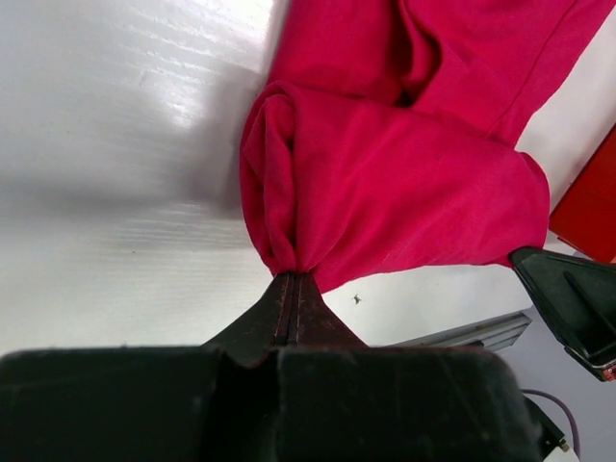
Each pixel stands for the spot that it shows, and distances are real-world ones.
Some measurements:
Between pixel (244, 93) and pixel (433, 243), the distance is 11.4 cm.
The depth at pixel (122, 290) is 16.4 cm.
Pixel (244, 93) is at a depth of 14.5 cm.
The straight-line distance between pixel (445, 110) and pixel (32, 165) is 17.9 cm.
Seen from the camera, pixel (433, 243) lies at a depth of 18.9 cm.
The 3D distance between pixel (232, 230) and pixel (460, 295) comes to 32.5 cm.
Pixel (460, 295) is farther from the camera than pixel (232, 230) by 24.2 cm.
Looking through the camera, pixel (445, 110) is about 19.2 cm away.
